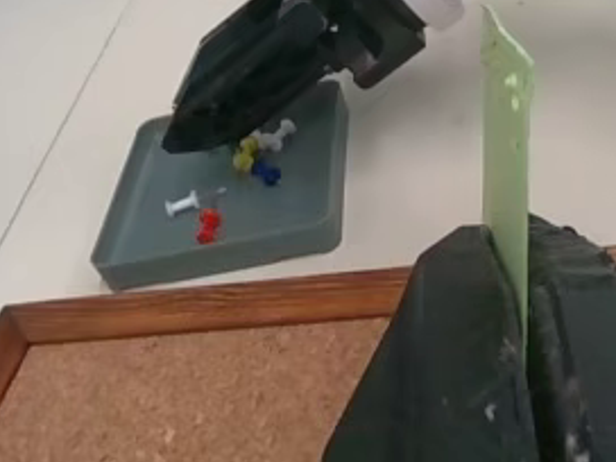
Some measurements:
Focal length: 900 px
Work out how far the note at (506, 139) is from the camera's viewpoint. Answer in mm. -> 86
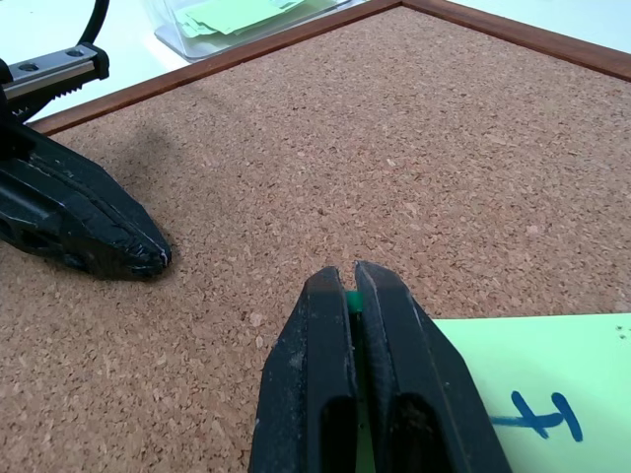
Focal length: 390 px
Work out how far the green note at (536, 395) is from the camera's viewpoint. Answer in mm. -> 84
